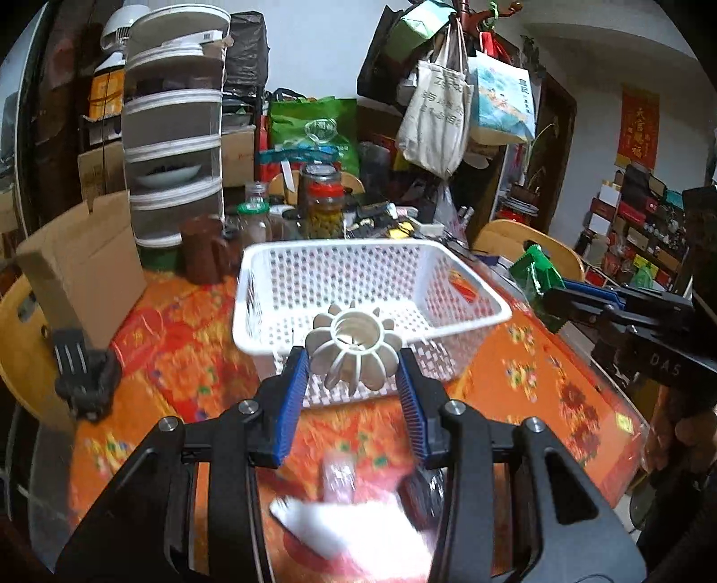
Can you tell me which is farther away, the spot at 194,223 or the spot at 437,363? the spot at 194,223
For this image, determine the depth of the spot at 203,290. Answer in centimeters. 47.5 centimeters
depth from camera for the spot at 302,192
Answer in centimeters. 66.6 centimeters
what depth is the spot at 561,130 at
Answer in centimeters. 201.0 centimeters
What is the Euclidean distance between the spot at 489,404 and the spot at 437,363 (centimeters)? 12.4 centimeters
